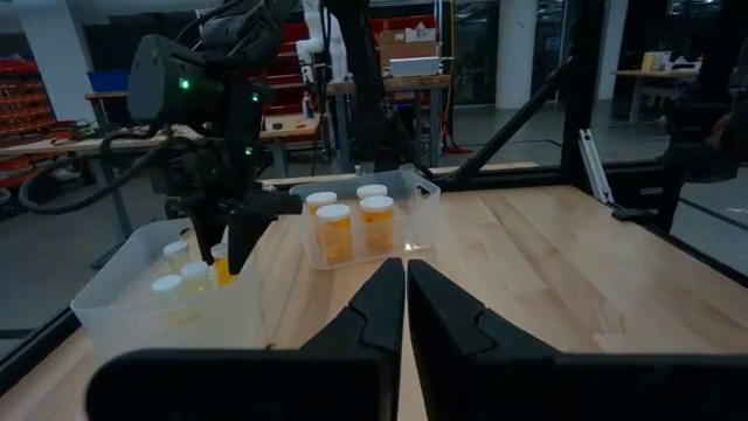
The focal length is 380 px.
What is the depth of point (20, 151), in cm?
214.8
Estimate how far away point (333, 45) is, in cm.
237.0
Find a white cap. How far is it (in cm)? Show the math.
Pixel: (333, 212)
Endpoints: (316, 213), (350, 213)
Size in the image = 350 − 316 = 34 px
Physical size ≈ 4.5 cm
Distance = focal length × physical size / size in the image = 380 × 4.5 / 34 = 50.3 cm
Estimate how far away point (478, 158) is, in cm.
75.3
